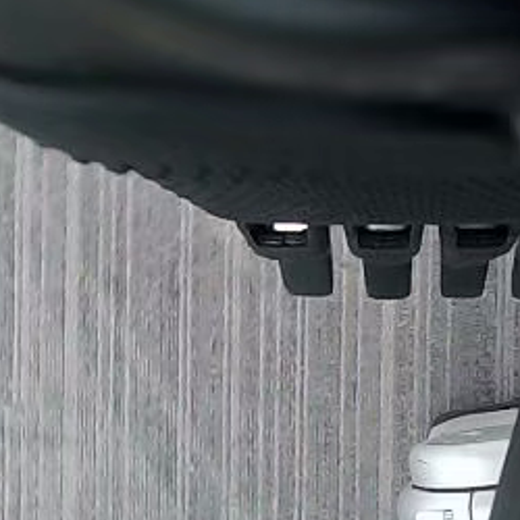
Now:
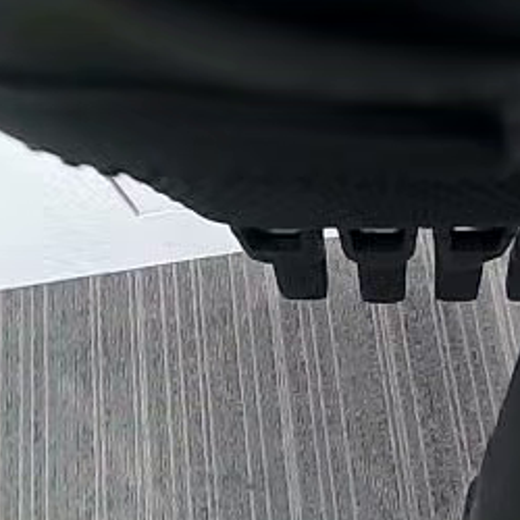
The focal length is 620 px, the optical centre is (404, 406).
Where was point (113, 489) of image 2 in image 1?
[199, 243]
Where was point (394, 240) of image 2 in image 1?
on the gripper
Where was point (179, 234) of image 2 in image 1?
out of view
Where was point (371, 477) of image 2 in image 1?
hidden
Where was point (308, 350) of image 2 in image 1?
hidden
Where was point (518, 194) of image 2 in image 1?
on the gripper
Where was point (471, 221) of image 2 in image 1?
on the gripper
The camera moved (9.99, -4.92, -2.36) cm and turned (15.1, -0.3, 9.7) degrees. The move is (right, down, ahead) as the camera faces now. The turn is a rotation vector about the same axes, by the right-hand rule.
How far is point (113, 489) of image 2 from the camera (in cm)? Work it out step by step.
Same point in image 1: (199, 243)
Lens distortion: small
Without the rotation = (199, 243) rotated by (-15.1, 0.3, -9.7) degrees = (198, 445)
Shift in x = 198 − 113 = 85 px
Pixels from centre = 198 − 404 = -206 px
Depth = (focal length × move right − pixels from centre × move ahead) / shift = (620 × 9.99 − (-206) × (-2.36)) / 85 = (6193.8 − 486.16) / 85 = 5707.64 / 85 = 67.1 cm
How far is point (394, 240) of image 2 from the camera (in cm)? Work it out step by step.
Same point in image 1: it moves with the camera, so can't triangulate
Depth ≈ 11.7 cm
